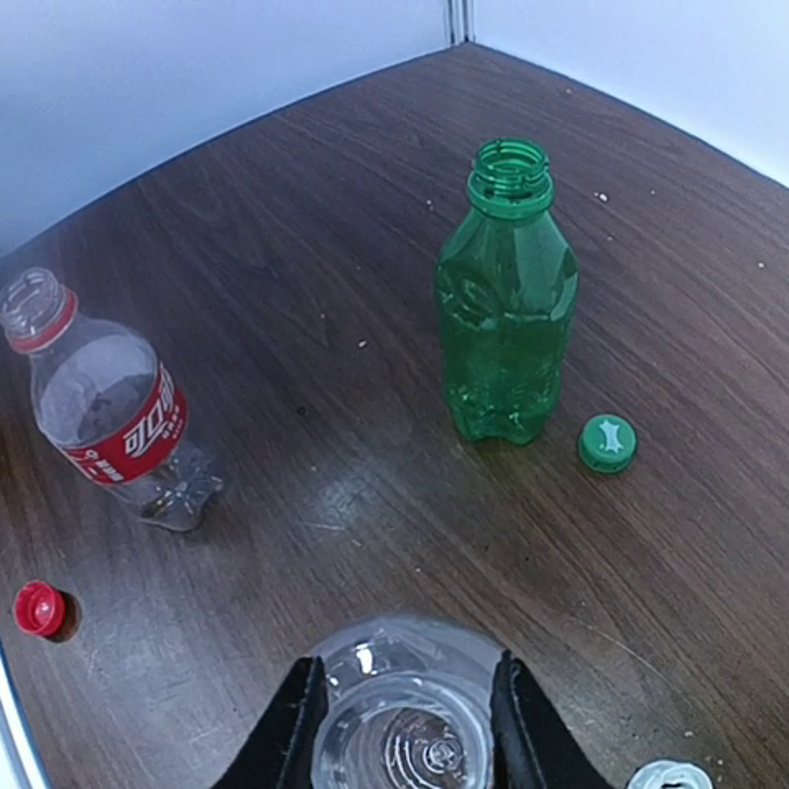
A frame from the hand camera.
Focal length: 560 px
the green bottle at (507,275) left/right of gripper = right
end effector to the green cap at (609,436) axial = 180 mm
the green bottle at (507,275) approach depth from the jaw tips = 139 mm
the green cap at (609,436) horizontal side vs hand = right
